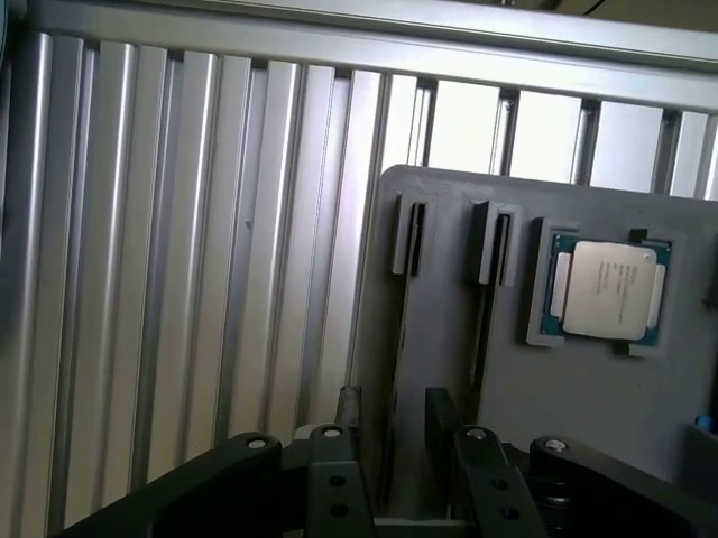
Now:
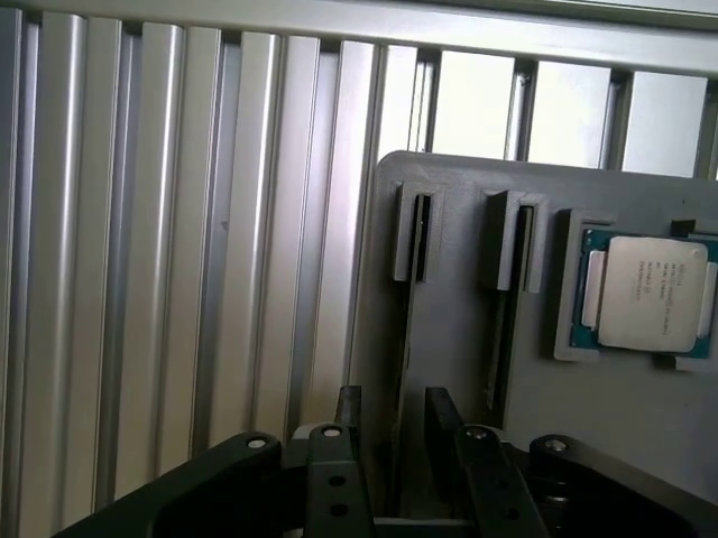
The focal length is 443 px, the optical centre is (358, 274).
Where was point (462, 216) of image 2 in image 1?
[452, 221]
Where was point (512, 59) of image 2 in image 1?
[497, 88]
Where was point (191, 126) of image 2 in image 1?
[223, 139]
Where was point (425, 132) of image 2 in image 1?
[423, 148]
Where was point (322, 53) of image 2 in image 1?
[336, 79]
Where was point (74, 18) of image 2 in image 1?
[127, 46]
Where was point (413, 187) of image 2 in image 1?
[411, 196]
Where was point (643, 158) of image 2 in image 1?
[608, 175]
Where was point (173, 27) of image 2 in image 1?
[210, 55]
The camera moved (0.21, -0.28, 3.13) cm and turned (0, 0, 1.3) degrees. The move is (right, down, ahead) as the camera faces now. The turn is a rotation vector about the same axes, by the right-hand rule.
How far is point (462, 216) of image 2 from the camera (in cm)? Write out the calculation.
Same point in image 1: (452, 221)
Lens distortion: small
Without the rotation = (452, 221) rotated by (0, 0, -1.3) degrees = (451, 219)
Parallax in x = 451 - 462 = -11 px
Pixels from centre = 451 - 358 = 93 px
Depth = (focal length · move right - pixels from centre · move ahead) / parallax = (443 · 0.21 - 93 · 3.13) / (-11) = (93.03 - 291.09) / (-11) = -198.06 / (-11) = 18.0 cm
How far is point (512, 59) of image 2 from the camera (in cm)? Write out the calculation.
Same point in image 1: (497, 88)
Lens distortion: small
Without the rotation = (497, 88) rotated by (0, 0, -1.3) degrees = (493, 85)
Parallax in y = 85 - 59 = 26 px
Pixels from centre = 85 - 274 = -189 px
Depth = (focal length · move down - pixels from centre · move ahead) / parallax = (443 · (-0.28) - (-189) · 3.13) / 26 = (-124.04 - (-591.57)) / 26 = 467.53 / 26 = 18.0 cm
